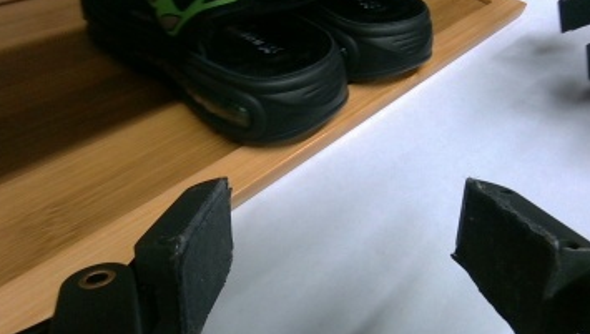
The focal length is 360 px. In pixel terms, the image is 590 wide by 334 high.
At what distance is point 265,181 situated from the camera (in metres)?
0.16

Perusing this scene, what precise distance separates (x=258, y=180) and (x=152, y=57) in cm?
8.6

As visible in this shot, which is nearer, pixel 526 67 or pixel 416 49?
pixel 416 49

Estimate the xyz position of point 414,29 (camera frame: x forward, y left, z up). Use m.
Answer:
(0.191, -0.064, 0.074)

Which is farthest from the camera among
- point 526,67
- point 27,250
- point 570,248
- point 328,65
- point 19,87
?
point 526,67

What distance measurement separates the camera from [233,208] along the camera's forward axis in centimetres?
15.8

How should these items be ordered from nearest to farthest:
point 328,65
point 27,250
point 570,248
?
point 570,248 < point 27,250 < point 328,65

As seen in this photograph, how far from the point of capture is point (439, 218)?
0.532 ft

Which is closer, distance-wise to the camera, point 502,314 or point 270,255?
point 502,314

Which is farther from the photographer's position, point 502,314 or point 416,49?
point 416,49

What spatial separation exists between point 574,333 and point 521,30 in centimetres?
28.4

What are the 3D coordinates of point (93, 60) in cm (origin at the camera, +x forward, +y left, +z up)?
(20.8, 11.2, 5.9)

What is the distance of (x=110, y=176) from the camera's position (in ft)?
0.52

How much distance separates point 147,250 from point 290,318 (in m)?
0.08

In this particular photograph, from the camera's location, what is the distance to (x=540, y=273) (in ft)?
0.22

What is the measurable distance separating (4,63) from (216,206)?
0.19 m

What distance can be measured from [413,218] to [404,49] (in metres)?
0.09

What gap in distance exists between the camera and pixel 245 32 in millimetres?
180

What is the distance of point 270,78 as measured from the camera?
0.497ft

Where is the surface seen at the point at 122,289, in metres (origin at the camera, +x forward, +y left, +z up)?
(0.062, 0.029, -0.021)

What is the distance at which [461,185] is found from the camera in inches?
6.92

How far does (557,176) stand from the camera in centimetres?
18.3

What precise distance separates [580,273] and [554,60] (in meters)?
0.26
